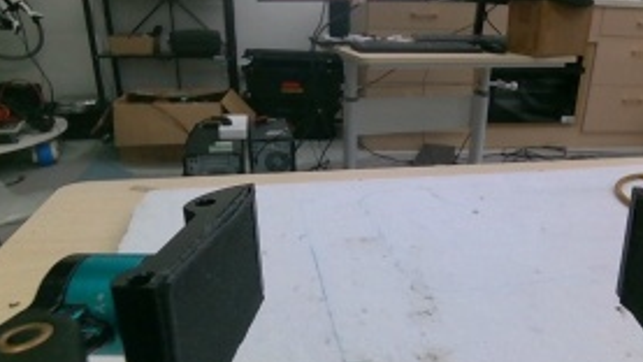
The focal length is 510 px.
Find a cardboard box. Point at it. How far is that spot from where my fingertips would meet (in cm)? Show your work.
Where the fingertips would meet: at (435, 226), depth ~ 11.4 cm
Cardboard box: at (546, 24), depth ~ 163.2 cm
Forward = object depth - fingertip depth = 163.2 - 11.4 = 151.8 cm
Right of the fingertips ~ 49.0 cm
Down from the fingertips ~ -55.5 cm
Total distance = sqrt(forward**2 + right**2 + down**2) = sqrt(151.8**2 + 49.0**2 + (-55.5)**2) = 168.9 cm
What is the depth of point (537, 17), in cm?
162.5
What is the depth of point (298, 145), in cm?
277.8
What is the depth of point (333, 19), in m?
1.842
